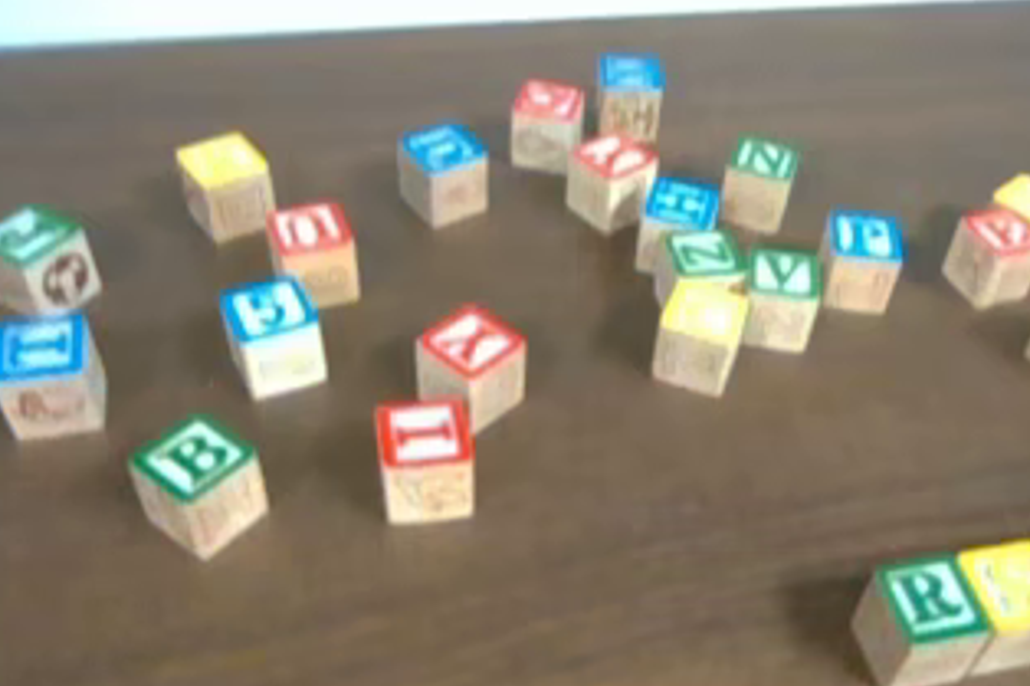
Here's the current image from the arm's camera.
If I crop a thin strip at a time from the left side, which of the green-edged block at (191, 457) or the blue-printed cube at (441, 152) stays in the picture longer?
the blue-printed cube
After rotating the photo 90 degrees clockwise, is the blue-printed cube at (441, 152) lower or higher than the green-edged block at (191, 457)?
lower
